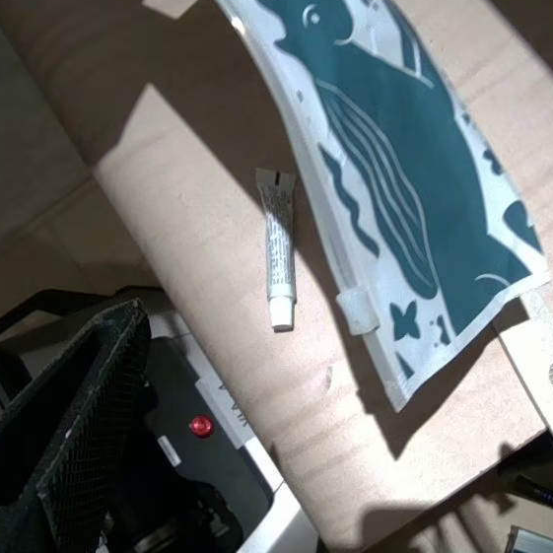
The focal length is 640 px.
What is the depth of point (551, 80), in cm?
29.8
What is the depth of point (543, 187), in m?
0.29
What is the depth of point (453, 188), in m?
0.21
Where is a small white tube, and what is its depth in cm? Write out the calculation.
Pixel: (274, 181)
Edge pixels: (275, 171), (277, 331)
Span in pixels = sqrt((277 - 275)^2 + (331 - 171)^2) = 160 px
True span ≈ 7.6 cm
Depth = focal length * true span / span in pixels = 640 * 7.6 / 160 = 30.4 cm
